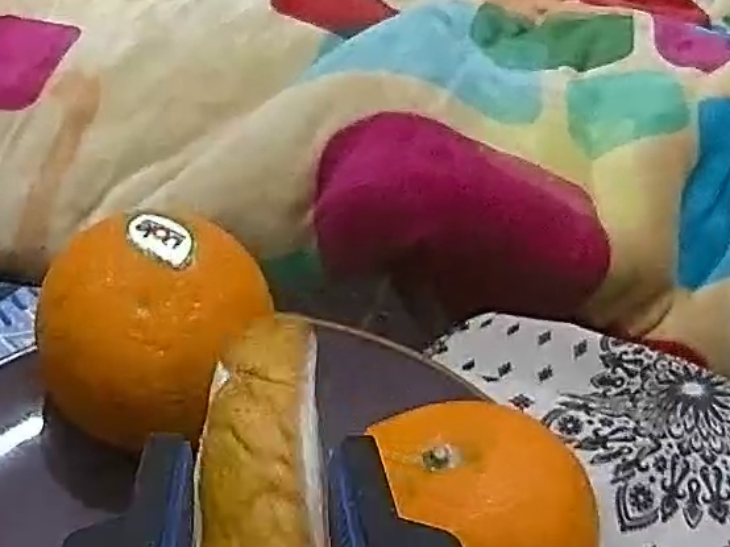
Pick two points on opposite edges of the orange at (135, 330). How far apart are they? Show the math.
Physical size ~ 6.5 cm
Edges: (79, 426), (202, 218)
Apparent size = sqrt((202 - 79)**2 + (426 - 218)**2) = 242 px
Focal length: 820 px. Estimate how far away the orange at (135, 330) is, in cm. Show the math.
Distance = focal length * physical size / apparent size = 820 * 6.5 / 242 = 22.0 cm
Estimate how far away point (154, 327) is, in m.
0.20
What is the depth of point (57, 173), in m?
0.49
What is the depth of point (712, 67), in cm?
48.4
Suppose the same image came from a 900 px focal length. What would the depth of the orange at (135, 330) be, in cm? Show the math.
Distance = focal length * physical size / apparent size = 900 * 6.5 / 242 = 24.2 cm
